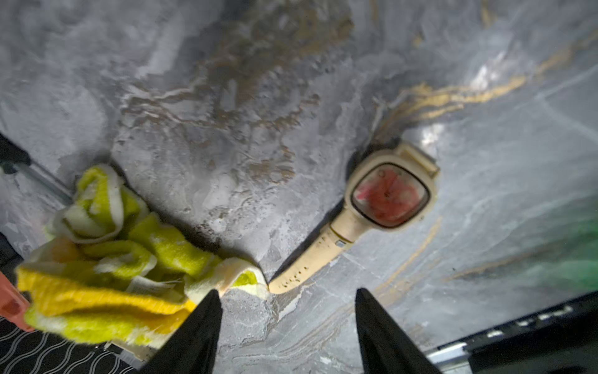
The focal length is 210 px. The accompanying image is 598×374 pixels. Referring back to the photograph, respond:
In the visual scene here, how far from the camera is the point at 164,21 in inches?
4.02

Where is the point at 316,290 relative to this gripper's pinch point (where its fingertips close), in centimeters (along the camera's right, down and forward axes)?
(2.0, 2.8, 7.0)

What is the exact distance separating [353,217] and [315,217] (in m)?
0.026

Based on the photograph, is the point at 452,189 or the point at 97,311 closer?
the point at 452,189

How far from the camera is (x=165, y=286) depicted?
151 mm

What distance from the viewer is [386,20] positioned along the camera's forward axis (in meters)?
0.076

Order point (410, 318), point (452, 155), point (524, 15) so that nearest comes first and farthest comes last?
point (524, 15), point (452, 155), point (410, 318)

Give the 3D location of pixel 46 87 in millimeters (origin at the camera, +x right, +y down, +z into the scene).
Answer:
(-177, -65, 152)

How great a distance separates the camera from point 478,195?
95 millimetres

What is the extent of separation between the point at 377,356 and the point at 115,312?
0.154m

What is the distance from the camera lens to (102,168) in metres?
0.157

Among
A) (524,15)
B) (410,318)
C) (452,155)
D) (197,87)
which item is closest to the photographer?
(524,15)

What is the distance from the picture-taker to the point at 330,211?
124 millimetres

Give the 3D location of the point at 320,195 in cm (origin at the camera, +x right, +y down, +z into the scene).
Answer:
(1.8, 0.7, 12.1)

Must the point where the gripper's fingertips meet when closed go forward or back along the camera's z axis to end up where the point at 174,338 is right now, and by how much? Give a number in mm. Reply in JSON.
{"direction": "back", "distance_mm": 28}

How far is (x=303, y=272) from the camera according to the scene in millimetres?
147

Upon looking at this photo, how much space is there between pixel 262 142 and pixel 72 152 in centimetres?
18.4

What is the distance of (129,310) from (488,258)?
0.214 meters

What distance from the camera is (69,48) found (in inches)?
5.05

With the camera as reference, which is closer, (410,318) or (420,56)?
(420,56)

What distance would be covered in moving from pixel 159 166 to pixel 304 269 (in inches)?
4.96

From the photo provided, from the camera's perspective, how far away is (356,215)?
107mm

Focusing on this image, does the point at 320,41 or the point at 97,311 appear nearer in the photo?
the point at 320,41

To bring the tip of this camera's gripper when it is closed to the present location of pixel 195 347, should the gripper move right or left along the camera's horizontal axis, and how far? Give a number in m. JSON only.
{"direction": "left", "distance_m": 0.032}

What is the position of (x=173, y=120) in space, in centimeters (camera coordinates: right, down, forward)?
(-7.2, -3.6, 12.9)

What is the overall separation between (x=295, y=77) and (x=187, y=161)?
9.1 centimetres

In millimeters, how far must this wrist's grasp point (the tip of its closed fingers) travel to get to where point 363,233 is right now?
57
